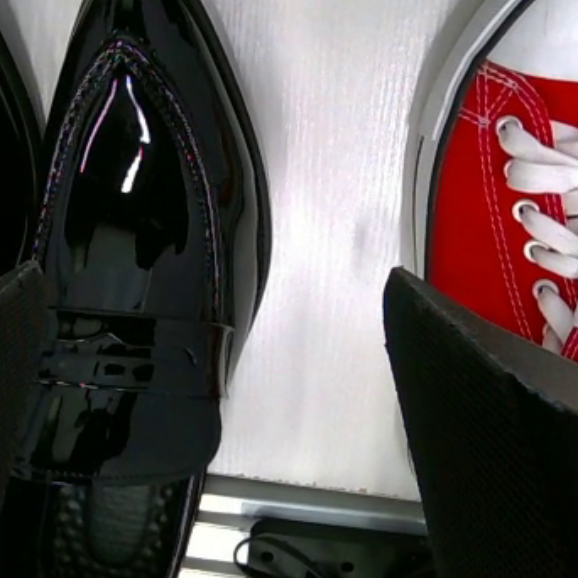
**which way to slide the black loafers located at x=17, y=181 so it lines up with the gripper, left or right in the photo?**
right

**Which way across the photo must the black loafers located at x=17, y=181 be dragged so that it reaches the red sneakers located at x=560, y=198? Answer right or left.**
right

